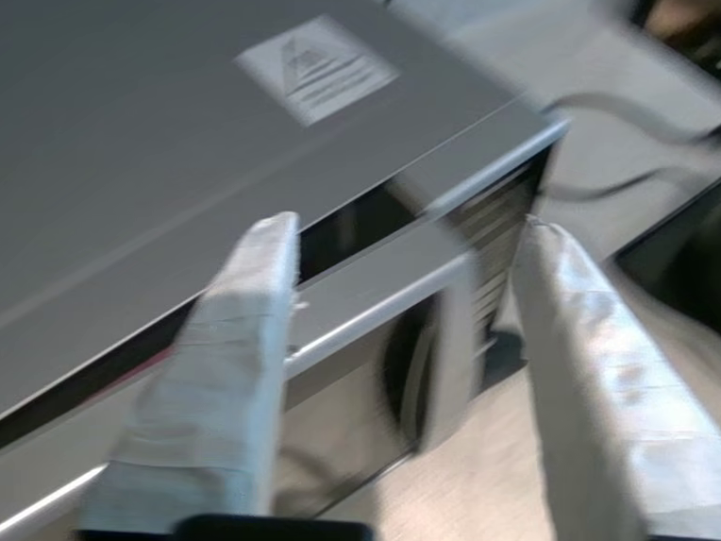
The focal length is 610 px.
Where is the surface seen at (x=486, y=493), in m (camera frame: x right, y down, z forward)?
(0.100, 0.180, 0.489)

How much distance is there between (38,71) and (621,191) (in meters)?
0.572

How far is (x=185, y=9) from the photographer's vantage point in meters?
0.392

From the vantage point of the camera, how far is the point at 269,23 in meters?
0.372

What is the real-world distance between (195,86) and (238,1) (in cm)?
8.5

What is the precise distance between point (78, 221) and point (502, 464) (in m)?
0.377

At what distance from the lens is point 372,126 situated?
1.018 ft

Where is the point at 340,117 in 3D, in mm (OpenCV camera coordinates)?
(-11, -80, 316)

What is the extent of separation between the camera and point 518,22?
83.3 cm

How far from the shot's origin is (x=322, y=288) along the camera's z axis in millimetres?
261

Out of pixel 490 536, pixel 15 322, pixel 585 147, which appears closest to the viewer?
pixel 15 322

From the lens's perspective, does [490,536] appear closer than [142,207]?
No

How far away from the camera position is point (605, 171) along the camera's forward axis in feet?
2.250

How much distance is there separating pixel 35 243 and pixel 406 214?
0.179 m

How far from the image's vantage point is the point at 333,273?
26.5cm

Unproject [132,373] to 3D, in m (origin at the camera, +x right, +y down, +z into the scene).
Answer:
(-0.094, 0.042, 0.245)

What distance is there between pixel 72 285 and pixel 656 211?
0.586m

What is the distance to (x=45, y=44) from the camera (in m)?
0.388

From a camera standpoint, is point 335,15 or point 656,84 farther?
point 656,84

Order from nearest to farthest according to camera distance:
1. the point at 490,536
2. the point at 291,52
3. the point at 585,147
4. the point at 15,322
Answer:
the point at 15,322, the point at 291,52, the point at 490,536, the point at 585,147

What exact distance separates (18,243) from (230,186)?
0.349 feet

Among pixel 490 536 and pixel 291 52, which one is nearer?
pixel 291 52

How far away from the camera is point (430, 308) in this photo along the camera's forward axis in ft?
0.933
